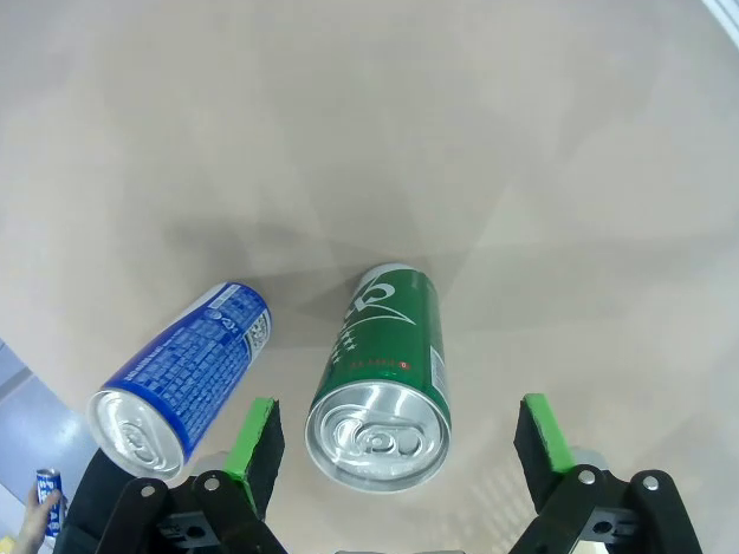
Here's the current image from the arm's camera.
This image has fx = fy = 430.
How far do you reckon the spot at pixel (550, 362) is from the blue can at (193, 372)? Write 'N/A' for anything that's not in the picture. 22.1cm
How far away does the spot at pixel (435, 186) sit from the point where this was shot? 24.0cm
Does this frame include the green can? Reply YES or NO. YES
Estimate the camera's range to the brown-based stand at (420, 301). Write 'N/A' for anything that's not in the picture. N/A
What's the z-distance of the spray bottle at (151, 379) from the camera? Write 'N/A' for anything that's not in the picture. N/A
